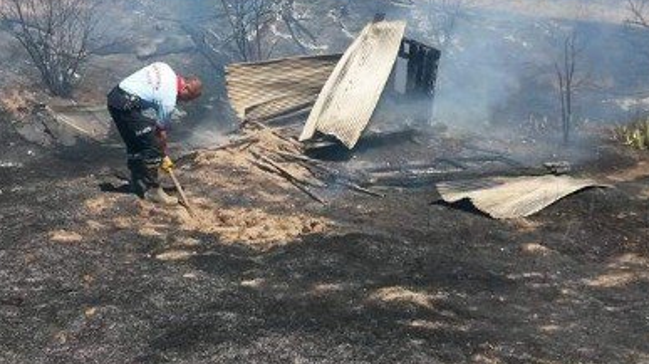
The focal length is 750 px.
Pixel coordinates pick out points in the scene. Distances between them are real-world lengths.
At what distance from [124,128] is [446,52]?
27.9 ft

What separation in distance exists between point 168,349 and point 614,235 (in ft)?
14.3

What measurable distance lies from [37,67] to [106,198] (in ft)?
17.1

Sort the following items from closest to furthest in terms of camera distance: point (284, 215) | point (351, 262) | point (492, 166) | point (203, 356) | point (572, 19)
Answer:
point (203, 356)
point (351, 262)
point (284, 215)
point (492, 166)
point (572, 19)

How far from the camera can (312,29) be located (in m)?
14.6

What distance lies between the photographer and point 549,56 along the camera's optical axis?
577 inches

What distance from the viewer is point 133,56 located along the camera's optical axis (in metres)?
12.8

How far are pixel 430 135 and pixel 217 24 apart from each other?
5.88 meters

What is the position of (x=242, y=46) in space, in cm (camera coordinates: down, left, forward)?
(-238, 144, 1294)

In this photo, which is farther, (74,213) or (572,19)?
(572,19)

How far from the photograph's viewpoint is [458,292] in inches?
219

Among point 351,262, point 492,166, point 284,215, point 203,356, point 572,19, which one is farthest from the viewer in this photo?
point 572,19

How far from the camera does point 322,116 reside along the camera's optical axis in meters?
9.31

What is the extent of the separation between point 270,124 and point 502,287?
4.88 m

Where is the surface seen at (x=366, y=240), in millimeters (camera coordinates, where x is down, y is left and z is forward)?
(498, -352, 6518)

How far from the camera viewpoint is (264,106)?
1004cm

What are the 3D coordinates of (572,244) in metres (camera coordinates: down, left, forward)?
(0.53, -2.15, 6.76)

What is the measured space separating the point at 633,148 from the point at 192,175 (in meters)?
5.76

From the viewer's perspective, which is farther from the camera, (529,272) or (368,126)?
(368,126)

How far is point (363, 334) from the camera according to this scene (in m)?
4.79

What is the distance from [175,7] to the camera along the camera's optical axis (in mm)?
15137

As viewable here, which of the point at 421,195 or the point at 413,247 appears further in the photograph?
the point at 421,195

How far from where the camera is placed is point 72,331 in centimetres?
473
